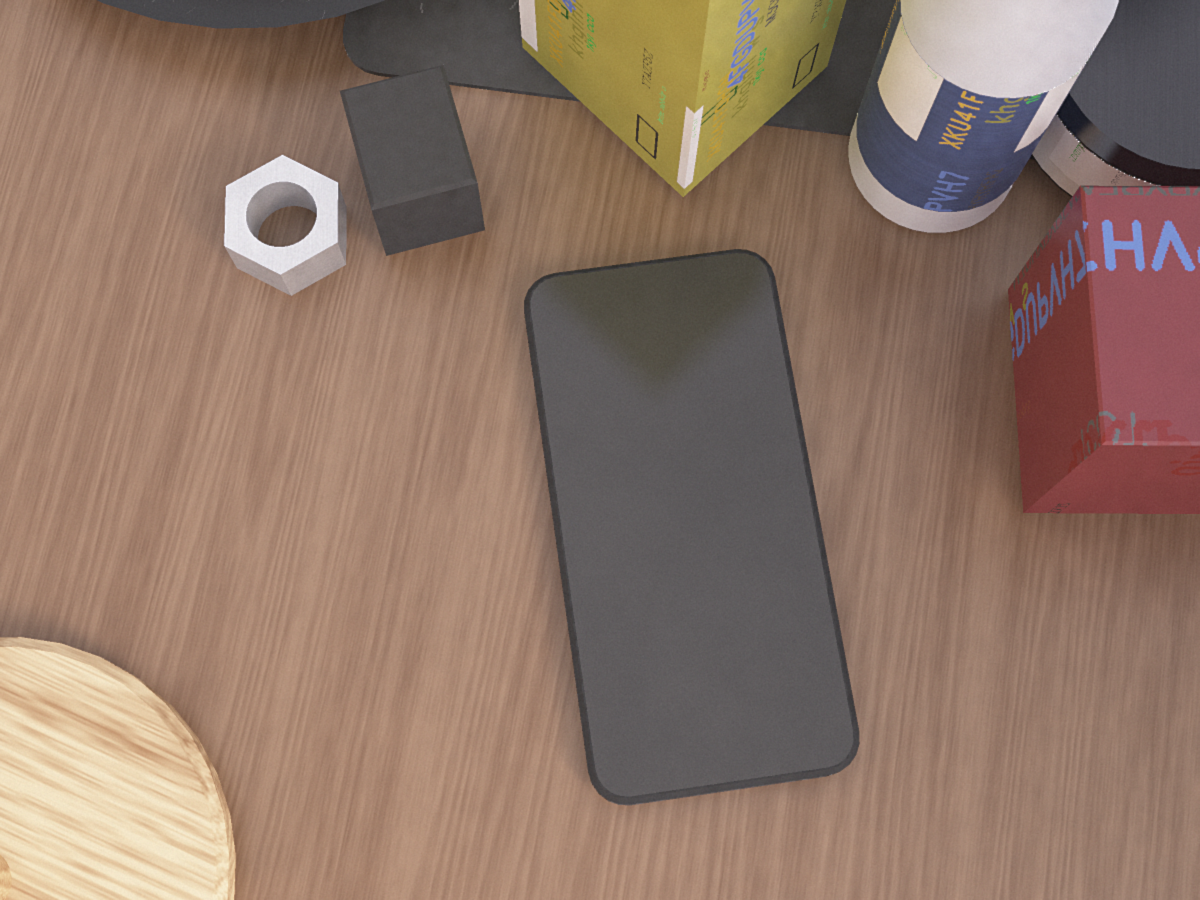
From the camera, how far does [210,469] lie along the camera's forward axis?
0.449 meters

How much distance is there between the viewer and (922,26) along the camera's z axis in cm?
38.2

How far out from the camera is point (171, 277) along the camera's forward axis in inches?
18.31

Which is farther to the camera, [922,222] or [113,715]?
[922,222]

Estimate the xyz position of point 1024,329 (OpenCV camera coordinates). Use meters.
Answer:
(0.120, -0.034, 0.446)

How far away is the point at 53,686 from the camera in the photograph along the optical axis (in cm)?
41.9

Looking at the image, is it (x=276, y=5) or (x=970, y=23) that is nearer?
(x=970, y=23)

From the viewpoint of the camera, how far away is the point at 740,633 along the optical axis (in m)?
0.430

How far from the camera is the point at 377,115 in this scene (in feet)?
1.446

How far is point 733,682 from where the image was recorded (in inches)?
16.77

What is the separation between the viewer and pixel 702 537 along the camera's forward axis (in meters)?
0.437

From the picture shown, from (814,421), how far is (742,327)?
34 mm

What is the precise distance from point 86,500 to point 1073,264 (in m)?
0.276

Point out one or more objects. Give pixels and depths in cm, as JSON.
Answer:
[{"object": "block", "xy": [414, 159], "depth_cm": 43.7}]

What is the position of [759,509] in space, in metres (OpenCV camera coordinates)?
(0.044, 0.016, 0.439)

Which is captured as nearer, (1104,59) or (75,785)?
(75,785)

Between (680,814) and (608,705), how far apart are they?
1.38 inches

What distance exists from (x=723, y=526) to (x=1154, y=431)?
118 mm
